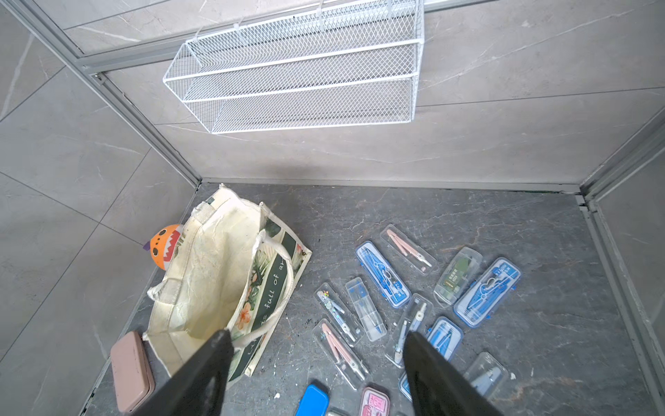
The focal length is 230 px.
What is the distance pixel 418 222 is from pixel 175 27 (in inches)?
26.38

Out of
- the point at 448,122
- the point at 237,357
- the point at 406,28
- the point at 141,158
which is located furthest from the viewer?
the point at 141,158

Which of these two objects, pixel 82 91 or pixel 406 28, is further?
pixel 82 91

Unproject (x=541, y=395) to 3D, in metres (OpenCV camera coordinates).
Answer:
(0.382, 0.304, 0.406)

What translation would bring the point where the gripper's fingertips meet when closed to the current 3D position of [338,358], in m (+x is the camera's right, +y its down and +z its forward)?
(0.032, 0.248, 0.400)

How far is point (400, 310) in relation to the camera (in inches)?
20.27

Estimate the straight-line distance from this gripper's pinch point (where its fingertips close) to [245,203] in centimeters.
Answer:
39.5

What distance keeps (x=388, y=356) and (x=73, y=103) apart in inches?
36.61

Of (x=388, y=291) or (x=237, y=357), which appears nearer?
(x=237, y=357)

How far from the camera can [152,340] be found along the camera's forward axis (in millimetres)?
351

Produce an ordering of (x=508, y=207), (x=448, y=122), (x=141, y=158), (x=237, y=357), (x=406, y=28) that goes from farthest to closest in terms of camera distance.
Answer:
(x=141, y=158) > (x=508, y=207) > (x=448, y=122) > (x=237, y=357) > (x=406, y=28)

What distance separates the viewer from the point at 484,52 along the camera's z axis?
38.4 cm

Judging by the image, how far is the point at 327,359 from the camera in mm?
499

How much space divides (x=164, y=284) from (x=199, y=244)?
93 millimetres

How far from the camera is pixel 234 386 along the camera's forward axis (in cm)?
51.3

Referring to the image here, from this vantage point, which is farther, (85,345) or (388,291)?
(85,345)

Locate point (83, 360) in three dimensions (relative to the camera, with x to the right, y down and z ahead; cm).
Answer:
(-63.7, 37.7, 61.8)

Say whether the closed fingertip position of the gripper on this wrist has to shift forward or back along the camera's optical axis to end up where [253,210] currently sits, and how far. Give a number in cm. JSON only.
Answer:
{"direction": "forward", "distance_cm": 37.3}

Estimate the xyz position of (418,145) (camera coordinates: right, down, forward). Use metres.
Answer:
(0.231, -0.143, 0.568)

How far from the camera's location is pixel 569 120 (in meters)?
0.441

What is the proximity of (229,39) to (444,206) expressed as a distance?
1.981 feet

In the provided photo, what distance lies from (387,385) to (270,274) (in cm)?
30.8

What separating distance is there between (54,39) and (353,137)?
71.4 centimetres

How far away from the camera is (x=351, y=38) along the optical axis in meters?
0.374

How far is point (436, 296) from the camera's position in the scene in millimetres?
514

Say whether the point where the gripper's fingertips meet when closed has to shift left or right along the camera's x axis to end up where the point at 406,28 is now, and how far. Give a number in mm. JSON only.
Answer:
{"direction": "right", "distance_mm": 124}

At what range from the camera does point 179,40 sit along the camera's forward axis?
0.466 meters
